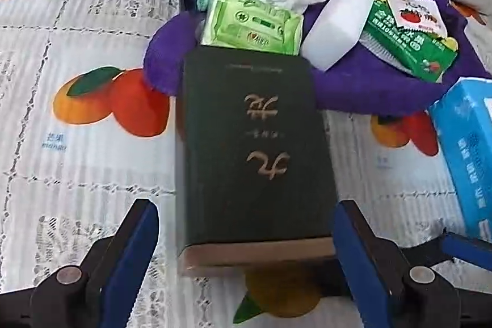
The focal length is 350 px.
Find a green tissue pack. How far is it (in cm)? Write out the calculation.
Location: (251, 21)
Edge pixels: (207, 15), (302, 31)
Size in the image = √((302 − 207)² + (31 − 15)²) = 96 px
Physical size ≈ 7.2 cm
Depth = focal length × physical size / size in the image = 350 × 7.2 / 96 = 26.2 cm
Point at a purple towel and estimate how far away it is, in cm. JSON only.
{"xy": [370, 86], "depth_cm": 25.5}
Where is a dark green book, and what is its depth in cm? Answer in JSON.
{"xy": [253, 154], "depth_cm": 16.8}
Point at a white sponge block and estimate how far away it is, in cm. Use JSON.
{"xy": [338, 29], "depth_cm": 25.0}
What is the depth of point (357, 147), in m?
0.267
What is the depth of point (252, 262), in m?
0.144
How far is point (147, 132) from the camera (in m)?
0.224
